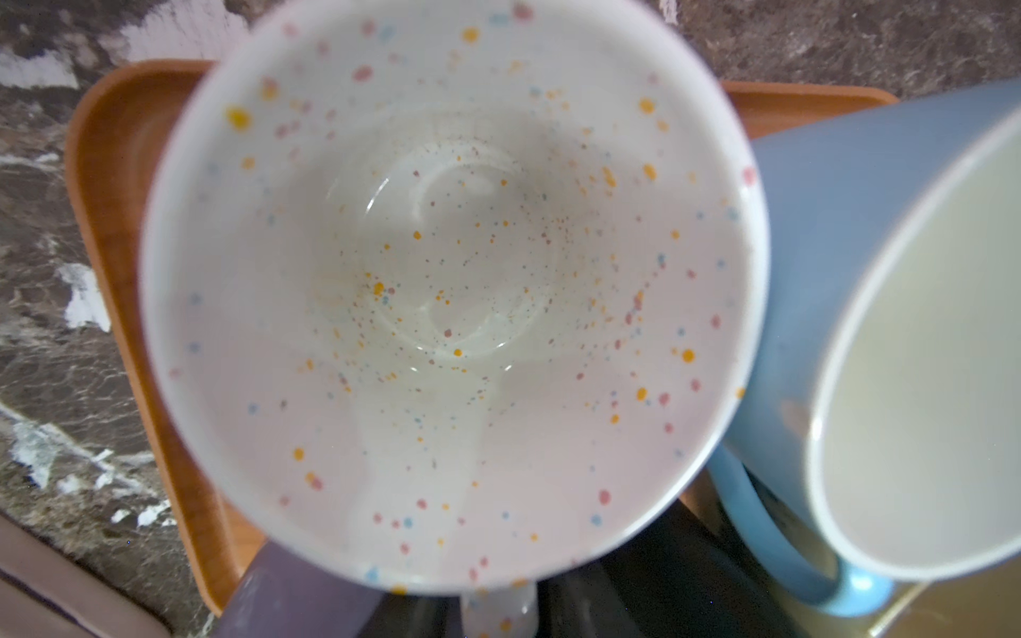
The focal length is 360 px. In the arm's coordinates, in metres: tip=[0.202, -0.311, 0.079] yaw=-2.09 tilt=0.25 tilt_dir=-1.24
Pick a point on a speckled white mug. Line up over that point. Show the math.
Speckled white mug: at (455, 246)
Where the gripper would land: (494, 525)
Offset right in the picture: about -0.006 m
Offset up in the picture: about 0.062 m
Picture right, in the arm's axes = (cos(yaw), sin(yaw)) = (cos(-2.09), sin(-2.09)) = (-0.496, -0.868)
Picture up, in the arm's axes = (-sin(yaw), cos(yaw)) = (0.868, -0.496)
Move = offset right * picture right + offset up * picture up = -0.006 * (-0.496, -0.868) + 0.062 * (0.868, -0.496) = (0.057, -0.026) m
Goal = tip + move = (0.202, -0.311) + (0.057, -0.026) = (0.259, -0.337) m
Distance to move = sqrt(0.057^2 + (-0.026)^2) = 0.063 m
Lined up before moving (within 0.02 m)? 0.063 >= 0.02, so no
